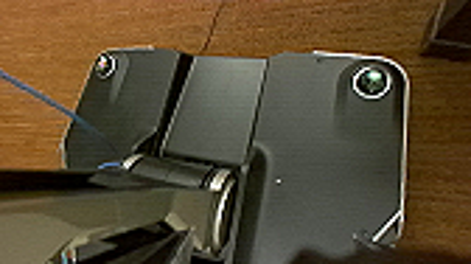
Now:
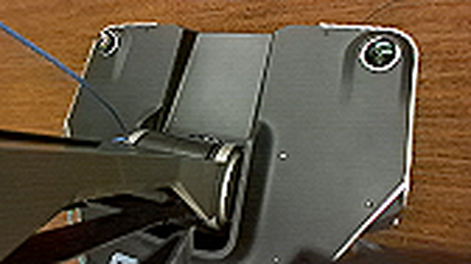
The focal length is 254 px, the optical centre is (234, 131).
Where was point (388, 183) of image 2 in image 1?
[383, 213]
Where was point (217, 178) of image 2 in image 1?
[211, 207]
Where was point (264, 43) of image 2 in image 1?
[259, 69]
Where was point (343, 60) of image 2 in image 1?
[336, 88]
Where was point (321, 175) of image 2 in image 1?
[315, 203]
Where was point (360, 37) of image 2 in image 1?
[352, 66]
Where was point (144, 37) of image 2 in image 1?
[141, 61]
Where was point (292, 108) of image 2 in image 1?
[287, 134]
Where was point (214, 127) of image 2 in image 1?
[209, 152]
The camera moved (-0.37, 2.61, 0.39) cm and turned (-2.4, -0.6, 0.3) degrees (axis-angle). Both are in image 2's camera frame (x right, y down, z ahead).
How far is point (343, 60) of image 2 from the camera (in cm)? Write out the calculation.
Match in image 1: (336, 88)
Lens distortion: small
With the camera's turn undone = (336, 88) rotated by (2.4, 0.6, -0.3) degrees = (340, 76)
Shift in y = 76 - 60 = 16 px
Pixels from centre = 76 - 131 = -55 px
Depth = (focal length * move down - pixels from centre * move ahead) / shift = (254 * 2.61 - (-55) * 0.39) / 16 = (662.94 - (-21.45)) / 16 = 684.39 / 16 = 42.8 cm
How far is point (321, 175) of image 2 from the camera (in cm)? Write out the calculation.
Match in image 1: (315, 203)
Lens distortion: small
With the camera's turn undone = (315, 203) rotated by (2.4, 0.6, -0.3) degrees = (317, 191)
Shift in y = 191 - 175 = 16 px
Pixels from centre = 191 - 131 = 60 px
Depth = (focal length * move down - pixels from centre * move ahead) / shift = (254 * 2.61 - 60 * 0.39) / 16 = (662.94 - 23.4) / 16 = 639.54 / 16 = 40.0 cm
